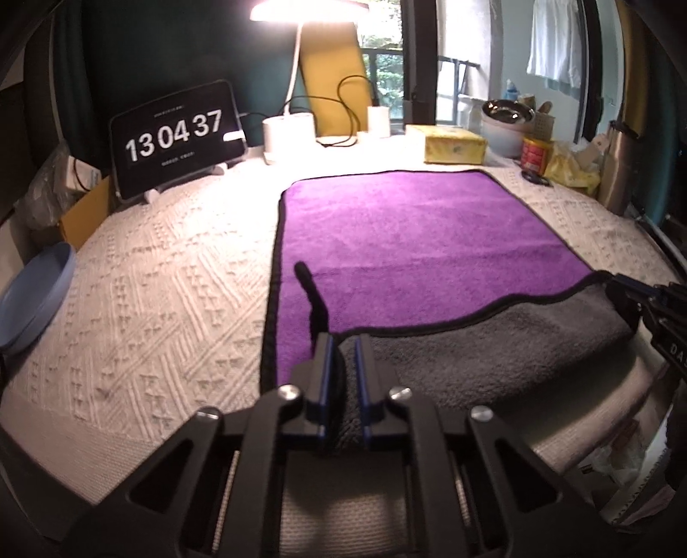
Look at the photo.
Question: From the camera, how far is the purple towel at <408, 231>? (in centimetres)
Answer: The camera is 22.5 centimetres from the purple towel at <408, 231>.

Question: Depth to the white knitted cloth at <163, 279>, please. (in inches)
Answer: About 7.8 inches.

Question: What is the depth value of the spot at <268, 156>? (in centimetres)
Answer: 41.5 centimetres, roughly.

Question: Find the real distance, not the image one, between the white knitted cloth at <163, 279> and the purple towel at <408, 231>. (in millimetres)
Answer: Best guess: 226 millimetres.

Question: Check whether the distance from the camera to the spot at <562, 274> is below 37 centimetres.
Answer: yep

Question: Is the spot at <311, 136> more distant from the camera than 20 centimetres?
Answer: yep

